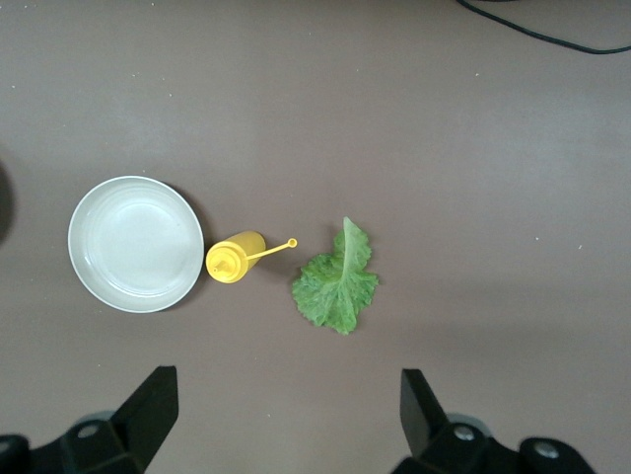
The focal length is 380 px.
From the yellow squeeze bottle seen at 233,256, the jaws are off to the right as seen in the photo.
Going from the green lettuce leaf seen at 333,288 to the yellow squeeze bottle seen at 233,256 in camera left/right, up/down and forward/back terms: 115 millimetres left, 52 millimetres up and 130 millimetres back.
